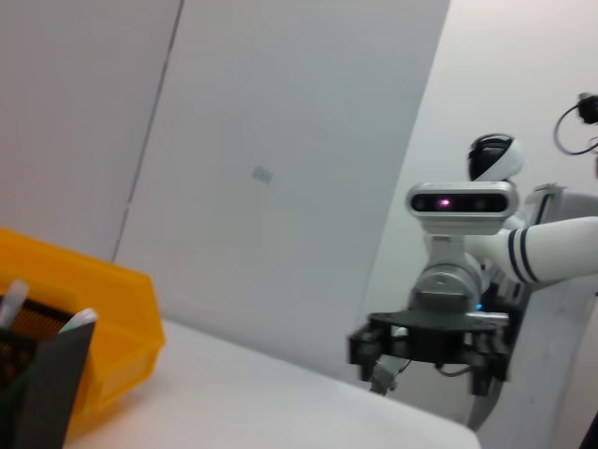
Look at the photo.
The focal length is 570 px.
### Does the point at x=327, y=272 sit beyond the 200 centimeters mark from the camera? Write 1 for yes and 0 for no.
0

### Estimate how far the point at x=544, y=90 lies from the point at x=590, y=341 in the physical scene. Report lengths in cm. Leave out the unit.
103.6

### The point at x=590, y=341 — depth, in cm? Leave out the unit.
199.2

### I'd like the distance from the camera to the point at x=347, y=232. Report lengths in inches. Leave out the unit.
33.7

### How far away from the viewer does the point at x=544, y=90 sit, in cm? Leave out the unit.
237.3

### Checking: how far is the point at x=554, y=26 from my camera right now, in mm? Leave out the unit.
2361

